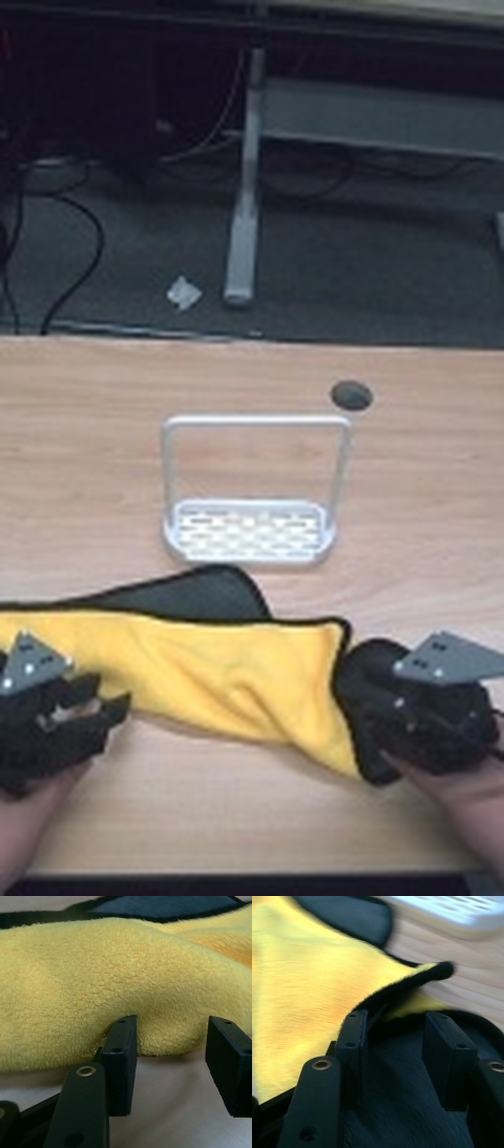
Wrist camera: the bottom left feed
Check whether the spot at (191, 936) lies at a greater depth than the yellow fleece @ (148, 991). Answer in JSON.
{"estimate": true}
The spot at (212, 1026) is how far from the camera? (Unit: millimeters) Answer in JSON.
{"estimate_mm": 90}
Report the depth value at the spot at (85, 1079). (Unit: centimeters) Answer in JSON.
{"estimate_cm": 6.6}
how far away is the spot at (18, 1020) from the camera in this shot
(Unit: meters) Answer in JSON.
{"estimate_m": 0.110}
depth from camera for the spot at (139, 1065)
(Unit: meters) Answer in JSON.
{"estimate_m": 0.105}
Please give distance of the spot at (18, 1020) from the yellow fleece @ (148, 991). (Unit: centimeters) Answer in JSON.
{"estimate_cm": 6.1}
